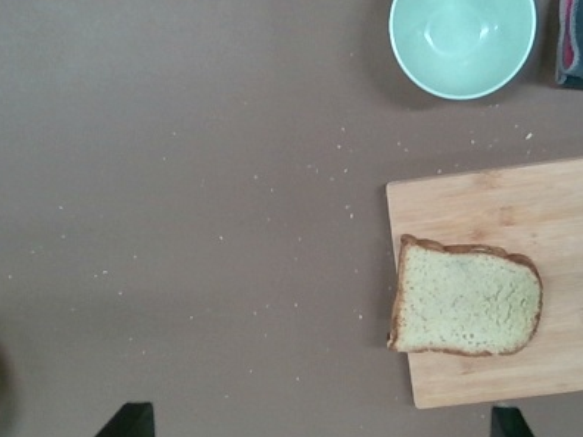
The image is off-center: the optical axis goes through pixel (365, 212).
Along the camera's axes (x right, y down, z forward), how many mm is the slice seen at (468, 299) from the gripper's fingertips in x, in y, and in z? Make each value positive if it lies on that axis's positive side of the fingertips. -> [109, 23, 382]
